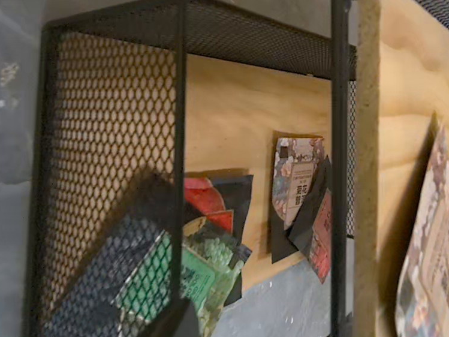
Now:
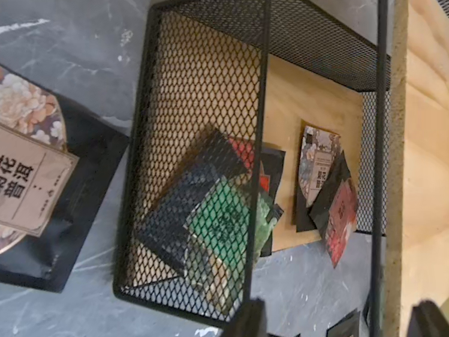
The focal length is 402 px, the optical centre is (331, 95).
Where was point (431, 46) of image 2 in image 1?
[418, 84]
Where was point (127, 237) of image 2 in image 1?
[33, 334]
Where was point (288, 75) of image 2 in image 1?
[253, 82]
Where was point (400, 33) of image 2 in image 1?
[366, 91]
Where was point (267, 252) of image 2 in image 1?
[235, 298]
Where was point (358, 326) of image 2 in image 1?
hidden
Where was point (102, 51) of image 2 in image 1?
out of view
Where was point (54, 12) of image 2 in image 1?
out of view
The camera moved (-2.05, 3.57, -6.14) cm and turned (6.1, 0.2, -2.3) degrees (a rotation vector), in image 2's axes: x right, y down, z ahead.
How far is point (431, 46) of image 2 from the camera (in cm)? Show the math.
In image 1: (418, 84)
Lens distortion: small
Corrected for the turn = (418, 84) rotated by (-6.1, -0.2, 2.3) degrees = (416, 130)
Parallax in y = 130 - 46 = 84 px
Pixels from centre = 130 - 95 = 35 px
Depth = (focal length × move down - pixels from centre × move ahead) / parallax = (402 × 3.57 - 35 × (-6.14)) / 84 = (1435.14 - (-214.9)) / 84 = 1650.04 / 84 = 19.6 cm
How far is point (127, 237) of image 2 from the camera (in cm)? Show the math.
In image 1: (33, 334)
Lens distortion: small, but non-square pixels can throw off triangulation
Depth ≈ 22.6 cm
